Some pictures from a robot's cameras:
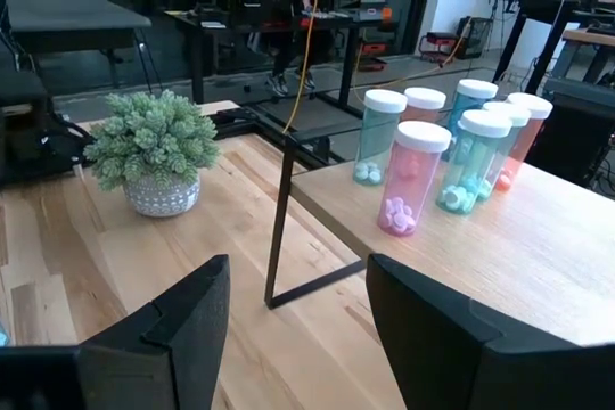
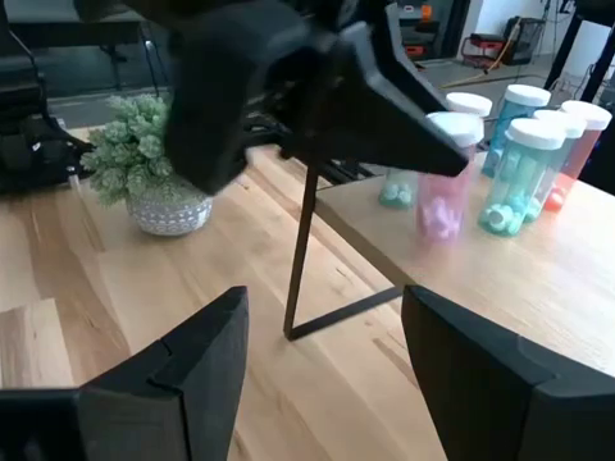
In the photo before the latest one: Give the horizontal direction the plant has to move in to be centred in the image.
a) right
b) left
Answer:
a) right
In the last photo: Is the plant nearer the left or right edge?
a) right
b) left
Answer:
b) left
